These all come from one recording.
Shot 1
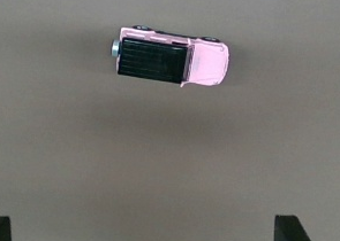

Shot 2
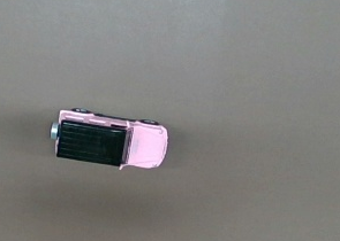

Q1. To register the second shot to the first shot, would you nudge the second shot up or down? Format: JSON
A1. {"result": "up"}

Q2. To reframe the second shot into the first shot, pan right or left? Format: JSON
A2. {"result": "left"}

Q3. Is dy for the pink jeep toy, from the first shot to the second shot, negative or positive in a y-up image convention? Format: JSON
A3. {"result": "negative"}

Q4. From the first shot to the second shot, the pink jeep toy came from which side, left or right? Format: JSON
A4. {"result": "right"}

